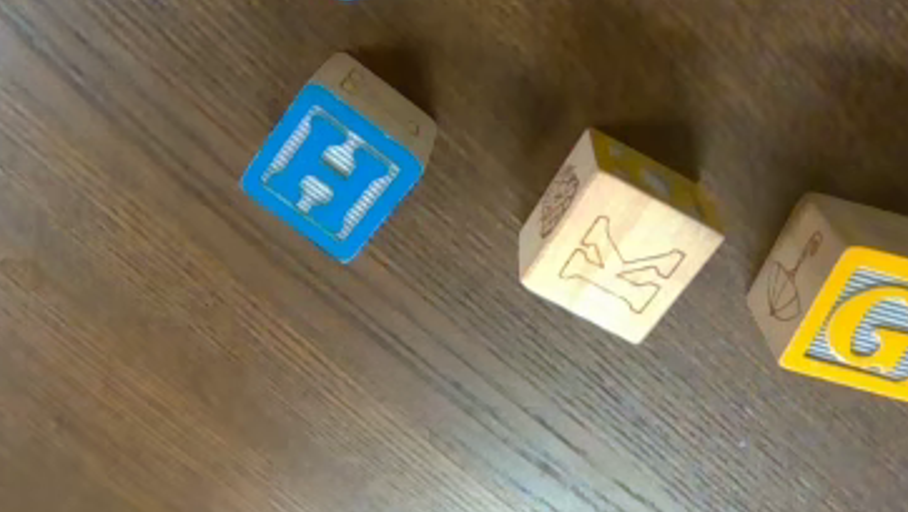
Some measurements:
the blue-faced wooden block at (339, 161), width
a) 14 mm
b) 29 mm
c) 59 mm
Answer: b
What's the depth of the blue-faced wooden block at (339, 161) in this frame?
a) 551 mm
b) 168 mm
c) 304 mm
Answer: b
